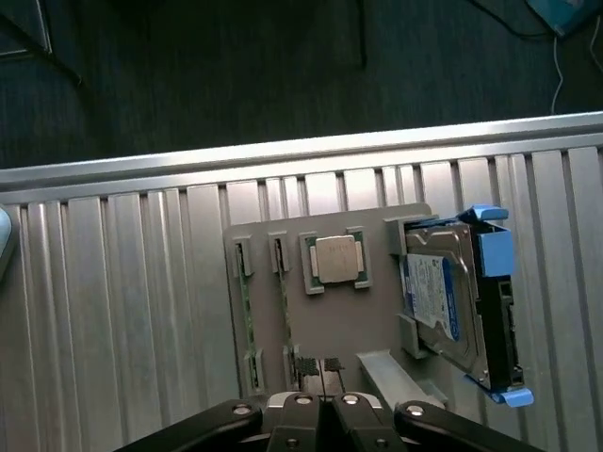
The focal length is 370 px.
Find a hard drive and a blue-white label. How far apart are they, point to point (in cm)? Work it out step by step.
Hard drive: at (457, 284), depth ~ 24.3 cm
Blue-white label: at (428, 275), depth ~ 29.0 cm
Gap in the image plane ~ 0.3 cm
Depth gap = 29.0 - 24.3 = 4.7 cm
Straight-line distance = sqrt(gap in the image plane**2 + depth gap**2) = sqrt(0.3**2 + 4.7**2) = 4.7 cm
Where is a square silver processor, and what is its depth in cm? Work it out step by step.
Location: (334, 256)
Opposite edges: (333, 236), (338, 282)
Apparent span = sqrt((338 - 333)**2 + (282 - 236)**2) = 46 px
Actual span ~ 4.4 cm
Distance from the camera = focal length * actual span / apparent span = 370 * 4.4 / 46 = 35.4 cm
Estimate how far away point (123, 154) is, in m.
1.21
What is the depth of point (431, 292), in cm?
29.0
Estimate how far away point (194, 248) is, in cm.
37.1
